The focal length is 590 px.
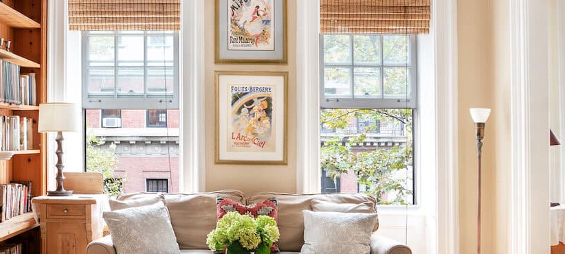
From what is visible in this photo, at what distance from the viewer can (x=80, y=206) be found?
13.0ft

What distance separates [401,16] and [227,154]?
5.91 feet

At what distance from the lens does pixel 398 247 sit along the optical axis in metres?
3.73

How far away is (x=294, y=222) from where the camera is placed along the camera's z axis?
4.32 meters

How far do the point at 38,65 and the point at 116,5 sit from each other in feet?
2.58

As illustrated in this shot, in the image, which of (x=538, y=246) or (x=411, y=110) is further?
(x=411, y=110)

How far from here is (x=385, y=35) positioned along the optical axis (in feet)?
16.7

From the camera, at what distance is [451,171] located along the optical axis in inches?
187

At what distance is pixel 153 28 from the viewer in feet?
15.4

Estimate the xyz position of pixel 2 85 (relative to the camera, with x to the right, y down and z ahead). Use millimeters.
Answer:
(-1908, -283, 3890)

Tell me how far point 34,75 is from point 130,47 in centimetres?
80

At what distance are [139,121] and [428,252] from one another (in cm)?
258

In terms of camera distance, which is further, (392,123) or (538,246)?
(392,123)

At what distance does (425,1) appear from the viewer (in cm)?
492

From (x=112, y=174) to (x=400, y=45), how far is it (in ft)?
8.65

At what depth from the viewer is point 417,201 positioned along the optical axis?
509 cm

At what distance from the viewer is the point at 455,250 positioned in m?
4.76

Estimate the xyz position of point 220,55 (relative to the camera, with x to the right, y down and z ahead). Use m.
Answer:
(-0.50, -0.55, 4.63)

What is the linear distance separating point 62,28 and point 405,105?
2882 mm

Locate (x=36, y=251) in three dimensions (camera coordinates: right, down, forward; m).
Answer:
(-1.92, 0.97, 4.44)
